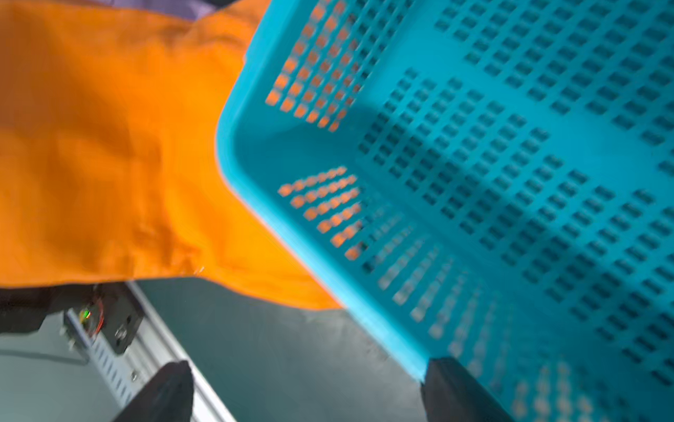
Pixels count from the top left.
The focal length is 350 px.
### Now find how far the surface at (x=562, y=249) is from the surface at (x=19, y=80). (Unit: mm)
386

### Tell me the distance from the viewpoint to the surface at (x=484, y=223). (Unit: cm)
23.8

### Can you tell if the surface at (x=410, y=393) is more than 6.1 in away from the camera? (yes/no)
Yes

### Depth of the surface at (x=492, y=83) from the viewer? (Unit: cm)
23.2

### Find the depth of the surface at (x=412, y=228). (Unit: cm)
24.0

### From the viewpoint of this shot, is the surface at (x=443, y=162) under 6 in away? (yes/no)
No

